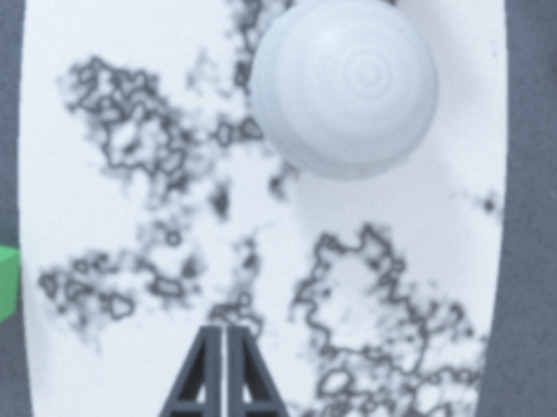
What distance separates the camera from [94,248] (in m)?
0.21

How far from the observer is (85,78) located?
0.20m

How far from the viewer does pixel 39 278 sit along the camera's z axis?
0.21 meters

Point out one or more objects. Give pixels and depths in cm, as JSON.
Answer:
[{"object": "ball", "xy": [344, 87], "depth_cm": 14.6}]

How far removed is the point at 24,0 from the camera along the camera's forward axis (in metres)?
0.20

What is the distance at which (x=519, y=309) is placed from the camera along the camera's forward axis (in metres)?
0.23
